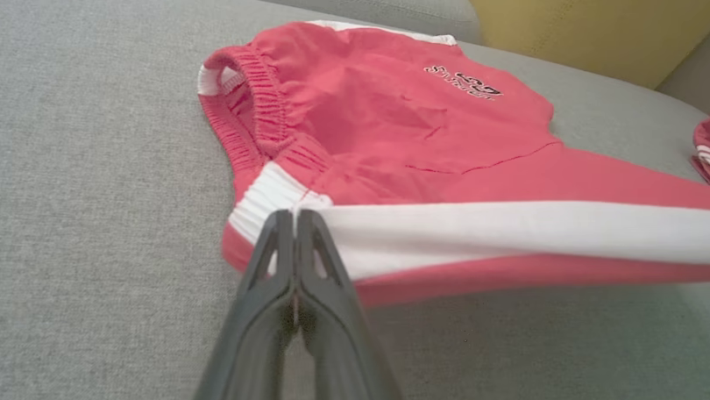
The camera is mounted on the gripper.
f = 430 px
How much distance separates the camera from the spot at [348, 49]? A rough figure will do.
Approx. 328 mm
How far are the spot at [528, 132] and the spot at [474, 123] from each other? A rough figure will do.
Approx. 38 mm
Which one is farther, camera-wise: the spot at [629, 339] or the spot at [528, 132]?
The spot at [528, 132]
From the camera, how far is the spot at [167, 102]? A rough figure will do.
Approx. 245 mm
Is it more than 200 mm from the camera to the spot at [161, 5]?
Yep
